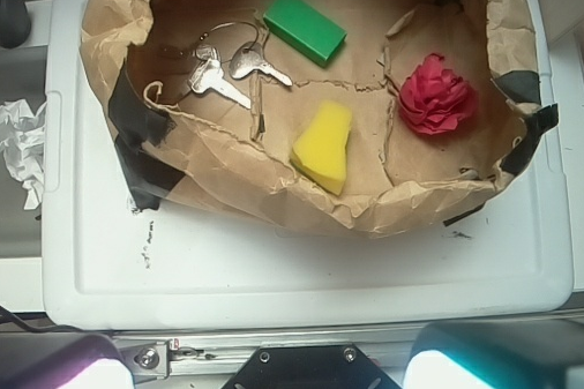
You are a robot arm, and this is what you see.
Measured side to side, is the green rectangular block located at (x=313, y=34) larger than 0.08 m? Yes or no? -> no
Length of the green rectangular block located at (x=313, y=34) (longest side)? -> It's about 0.061 m long.
